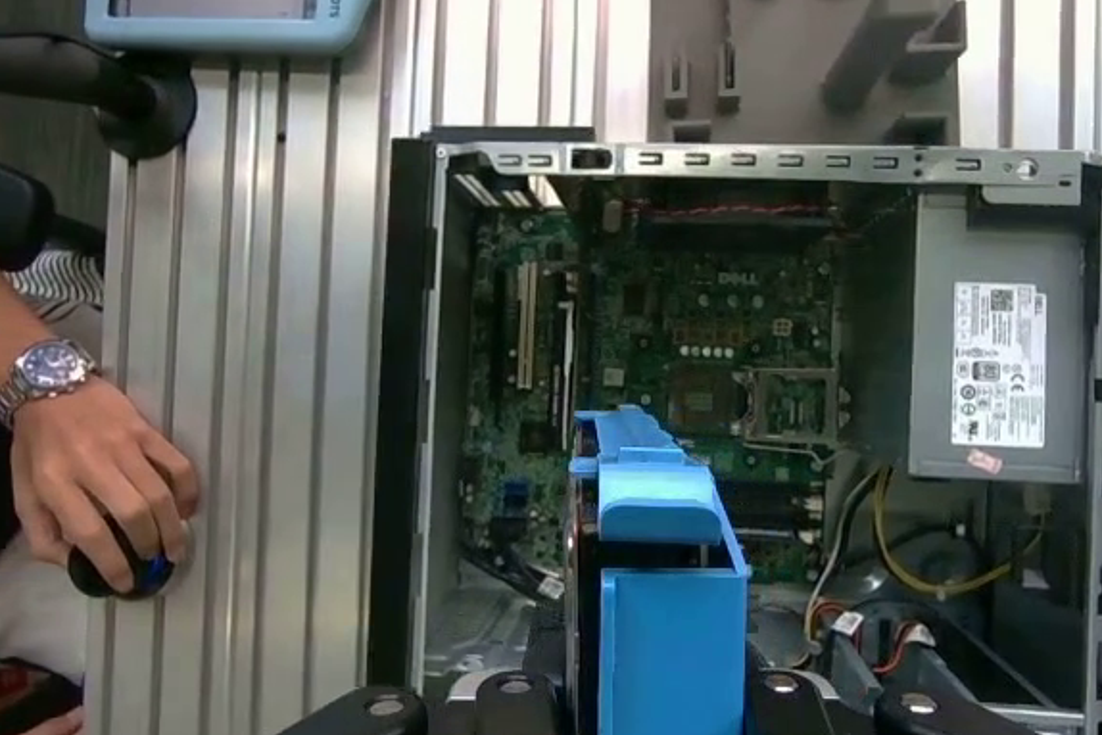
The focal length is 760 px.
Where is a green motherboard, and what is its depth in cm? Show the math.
Pixel: (718, 342)
Edge pixels: (473, 384), (839, 407)
Apparent span = √((839 - 473)² + (407 - 384)²) = 367 px
Physical span ≈ 24.3 cm
Distance from the camera = focal length × physical span / apparent span = 760 × 24.3 / 367 = 50.3 cm
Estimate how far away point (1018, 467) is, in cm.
35.8
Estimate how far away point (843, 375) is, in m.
0.489
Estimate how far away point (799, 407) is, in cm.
50.6
